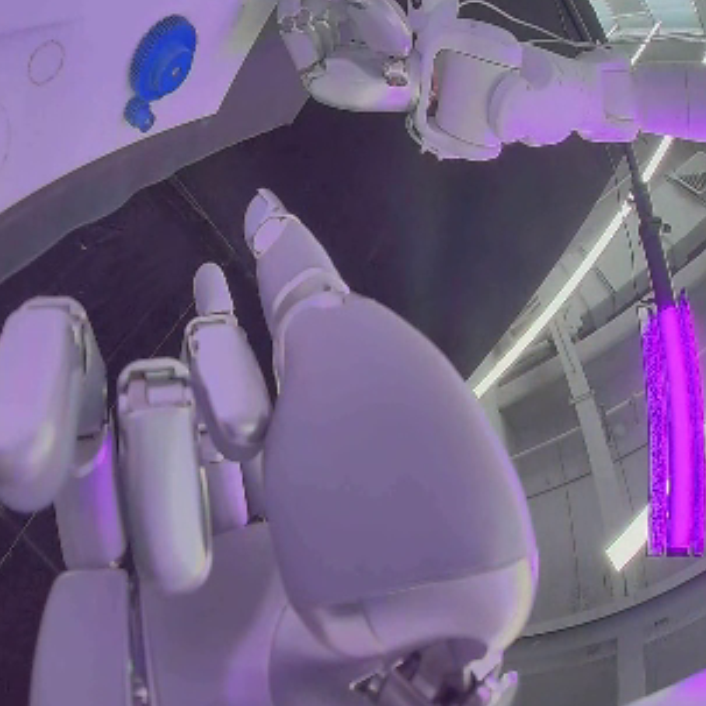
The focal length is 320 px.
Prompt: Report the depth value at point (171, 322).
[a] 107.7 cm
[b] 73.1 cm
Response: [b]

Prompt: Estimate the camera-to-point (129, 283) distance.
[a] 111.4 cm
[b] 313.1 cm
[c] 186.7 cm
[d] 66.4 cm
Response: [d]

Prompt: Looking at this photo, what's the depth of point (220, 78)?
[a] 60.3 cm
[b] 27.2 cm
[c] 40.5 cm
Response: [b]

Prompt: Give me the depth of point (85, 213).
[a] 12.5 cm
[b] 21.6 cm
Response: [b]

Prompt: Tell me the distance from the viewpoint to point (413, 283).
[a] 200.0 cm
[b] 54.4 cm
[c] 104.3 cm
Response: [c]

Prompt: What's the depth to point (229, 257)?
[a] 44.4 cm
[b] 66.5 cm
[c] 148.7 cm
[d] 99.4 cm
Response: [d]

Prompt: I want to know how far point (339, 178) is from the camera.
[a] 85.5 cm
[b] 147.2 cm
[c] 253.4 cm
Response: [a]

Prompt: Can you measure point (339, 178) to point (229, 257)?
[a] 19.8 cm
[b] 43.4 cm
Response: [b]

